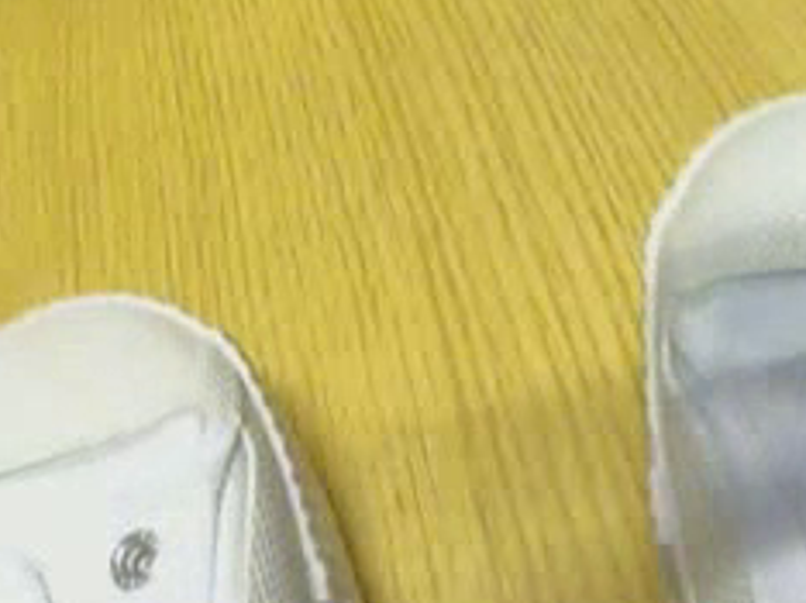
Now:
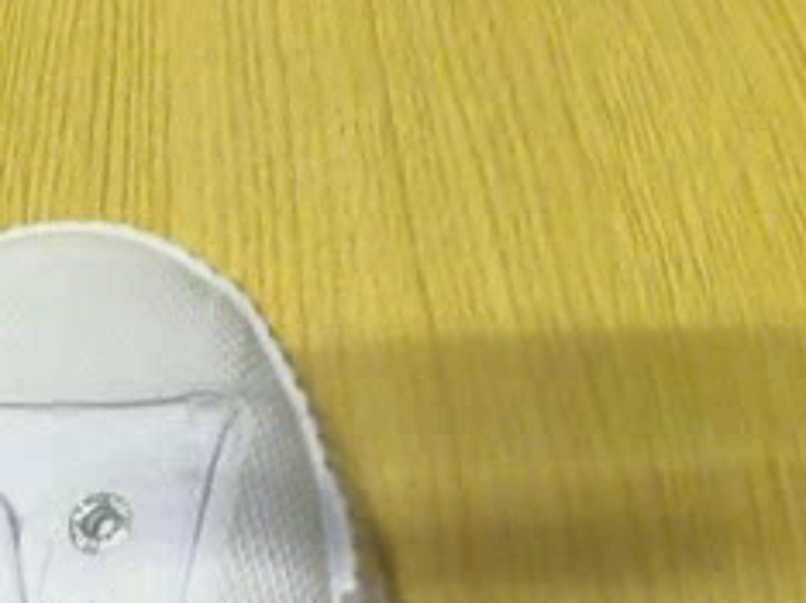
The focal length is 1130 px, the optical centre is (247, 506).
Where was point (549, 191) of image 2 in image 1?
out of view
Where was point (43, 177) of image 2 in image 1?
[637, 110]
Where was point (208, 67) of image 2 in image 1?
out of view
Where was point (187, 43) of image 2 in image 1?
out of view
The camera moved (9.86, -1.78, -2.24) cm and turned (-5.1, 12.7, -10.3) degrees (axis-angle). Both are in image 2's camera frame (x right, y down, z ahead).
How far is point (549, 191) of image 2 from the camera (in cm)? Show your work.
In image 1: out of view, so can't triangulate
Estimated depth ≈ 22.3 cm
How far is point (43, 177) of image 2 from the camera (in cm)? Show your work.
In image 1: (637, 110)
Lens distortion: too large to triangulate
Estimated depth ≈ 24.6 cm
